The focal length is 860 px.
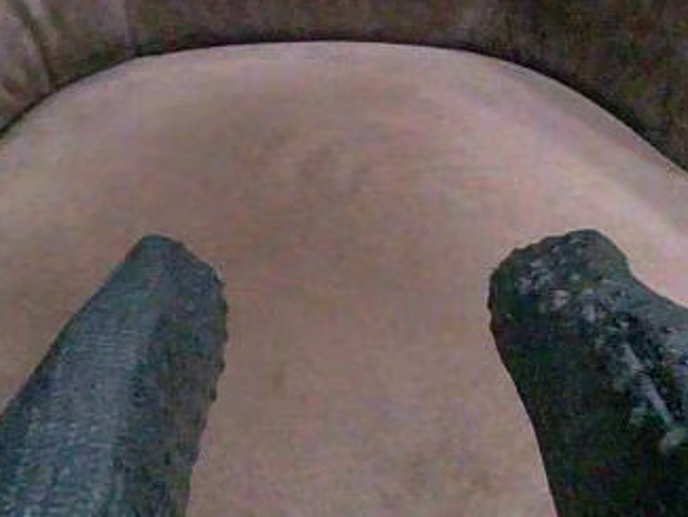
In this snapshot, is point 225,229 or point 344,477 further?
point 225,229

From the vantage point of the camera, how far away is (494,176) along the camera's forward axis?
2.086 feet

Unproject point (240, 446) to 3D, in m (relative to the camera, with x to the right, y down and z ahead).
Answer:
(-0.059, 0.104, 0.473)

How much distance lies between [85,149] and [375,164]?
224 millimetres

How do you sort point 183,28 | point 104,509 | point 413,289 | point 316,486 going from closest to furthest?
1. point 104,509
2. point 316,486
3. point 413,289
4. point 183,28

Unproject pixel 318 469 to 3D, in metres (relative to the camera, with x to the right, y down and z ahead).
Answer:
(-0.015, 0.116, 0.470)

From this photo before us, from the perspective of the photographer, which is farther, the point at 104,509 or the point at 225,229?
the point at 225,229

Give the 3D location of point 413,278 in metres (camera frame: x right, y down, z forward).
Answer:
(0.044, 0.013, 0.554)

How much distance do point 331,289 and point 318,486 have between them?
0.128 metres

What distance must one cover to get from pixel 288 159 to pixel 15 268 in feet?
0.684

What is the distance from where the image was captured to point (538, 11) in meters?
0.733

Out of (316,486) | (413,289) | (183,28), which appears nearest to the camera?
(316,486)

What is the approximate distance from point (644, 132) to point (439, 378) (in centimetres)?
33.1

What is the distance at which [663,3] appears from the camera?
2.134ft

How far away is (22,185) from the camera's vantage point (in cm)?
61.5

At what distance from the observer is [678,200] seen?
0.658 metres

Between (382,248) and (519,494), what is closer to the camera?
(519,494)

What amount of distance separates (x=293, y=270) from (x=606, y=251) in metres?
0.455

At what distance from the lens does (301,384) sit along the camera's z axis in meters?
0.496

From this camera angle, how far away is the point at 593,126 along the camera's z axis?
712 millimetres

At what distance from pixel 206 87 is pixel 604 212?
1.090ft

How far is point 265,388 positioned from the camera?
0.493 meters

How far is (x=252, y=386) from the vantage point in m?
0.493
